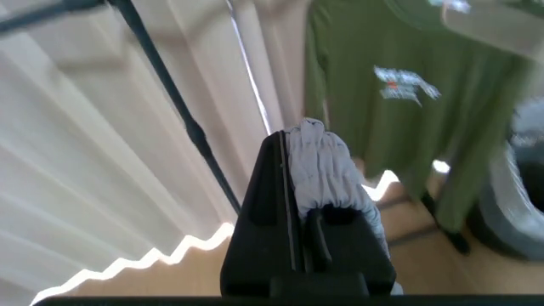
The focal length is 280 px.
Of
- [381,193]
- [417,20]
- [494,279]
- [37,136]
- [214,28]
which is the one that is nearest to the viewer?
[417,20]

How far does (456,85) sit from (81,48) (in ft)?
2.59

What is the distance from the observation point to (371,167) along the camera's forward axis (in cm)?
87.0

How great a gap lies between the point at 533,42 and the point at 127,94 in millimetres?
835

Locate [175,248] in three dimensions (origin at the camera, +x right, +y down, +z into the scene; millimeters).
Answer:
(-458, 471, 1388)

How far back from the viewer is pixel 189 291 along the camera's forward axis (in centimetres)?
124.3

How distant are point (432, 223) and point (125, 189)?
4.012 feet

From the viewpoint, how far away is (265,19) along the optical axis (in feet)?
2.20

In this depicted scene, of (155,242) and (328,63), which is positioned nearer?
(328,63)

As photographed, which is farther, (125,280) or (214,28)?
(125,280)

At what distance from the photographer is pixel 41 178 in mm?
849

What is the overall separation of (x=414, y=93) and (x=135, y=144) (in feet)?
2.46

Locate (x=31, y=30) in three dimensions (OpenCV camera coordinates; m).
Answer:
(-0.459, -0.241, 0.543)

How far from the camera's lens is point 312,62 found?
0.72m

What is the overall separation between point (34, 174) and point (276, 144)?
3.306 feet

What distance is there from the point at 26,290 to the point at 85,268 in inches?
10.79

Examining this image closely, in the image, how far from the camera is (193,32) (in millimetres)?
650

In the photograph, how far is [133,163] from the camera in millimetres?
881

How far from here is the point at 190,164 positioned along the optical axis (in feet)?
3.27

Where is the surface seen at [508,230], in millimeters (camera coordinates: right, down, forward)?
(751, 239, 860)

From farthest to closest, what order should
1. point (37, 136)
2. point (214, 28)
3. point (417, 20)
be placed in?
point (37, 136)
point (214, 28)
point (417, 20)

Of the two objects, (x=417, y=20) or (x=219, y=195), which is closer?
(x=417, y=20)

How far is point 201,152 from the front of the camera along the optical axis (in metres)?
0.64
